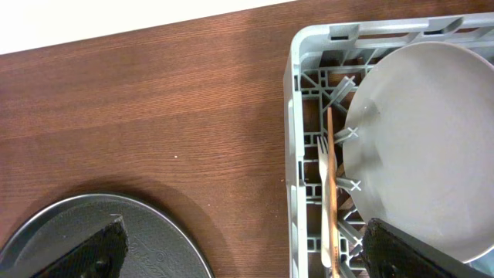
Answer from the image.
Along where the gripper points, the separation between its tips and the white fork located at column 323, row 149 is 214 mm.
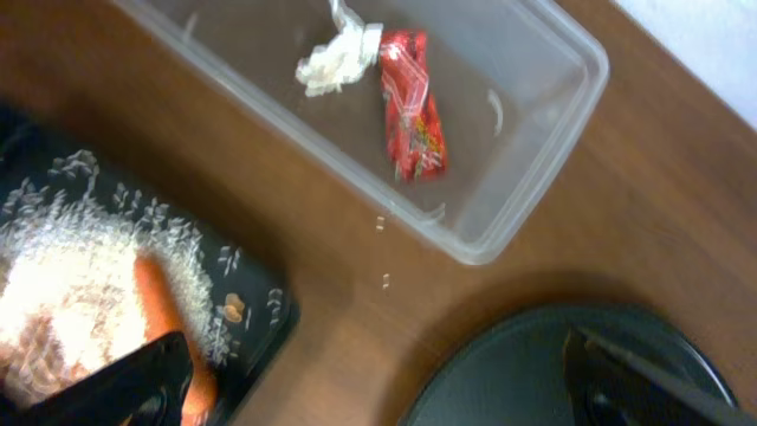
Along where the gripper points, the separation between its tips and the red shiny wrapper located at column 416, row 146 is 262 mm.
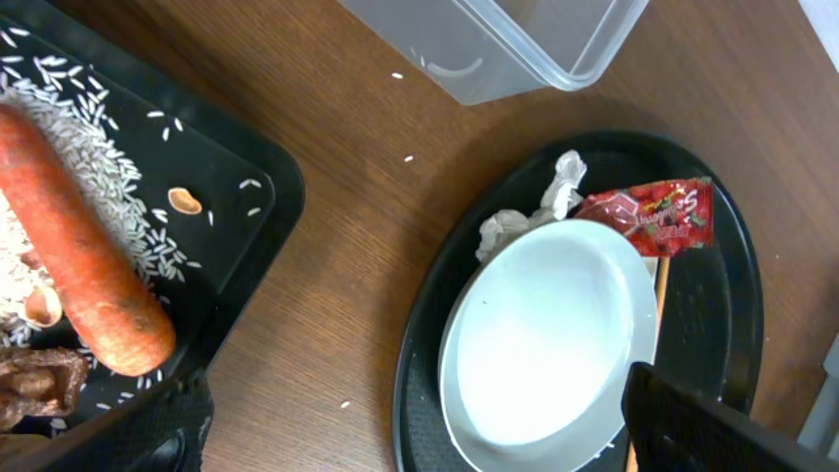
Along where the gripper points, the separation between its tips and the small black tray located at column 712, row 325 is 245 mm.
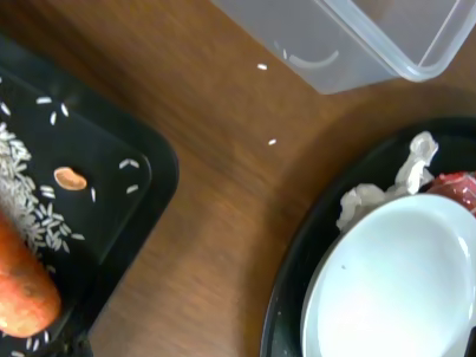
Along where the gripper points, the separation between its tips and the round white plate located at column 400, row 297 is 177 mm.
